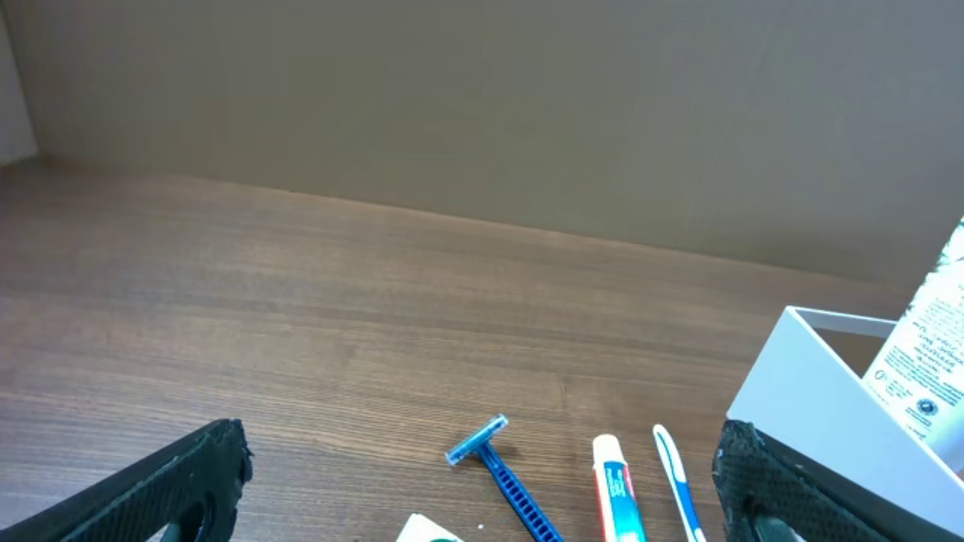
**Question:** A guess about which side of the toothbrush at x=668, y=450 the white tube at x=915, y=374 is on turned out correct. Which side was guessed, right or left?
**Answer:** right

**Question:** In a horizontally flipped copy of this photo, is the toothbrush at x=668, y=450 to the right or left of the white tube at x=915, y=374?
**Answer:** right

